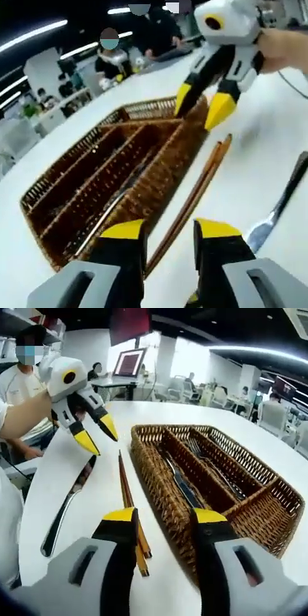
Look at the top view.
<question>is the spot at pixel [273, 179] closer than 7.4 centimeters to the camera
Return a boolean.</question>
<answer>False</answer>
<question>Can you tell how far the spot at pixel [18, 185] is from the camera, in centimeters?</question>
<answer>46.0 centimeters.</answer>
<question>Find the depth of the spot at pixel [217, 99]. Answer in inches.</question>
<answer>7.4 inches.</answer>
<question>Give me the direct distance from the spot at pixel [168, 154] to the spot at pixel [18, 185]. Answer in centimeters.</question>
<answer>54.7 centimeters.</answer>
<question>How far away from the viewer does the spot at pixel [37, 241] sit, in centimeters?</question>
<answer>15.5 centimeters.</answer>
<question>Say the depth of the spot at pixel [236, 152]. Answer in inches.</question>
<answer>8.9 inches.</answer>
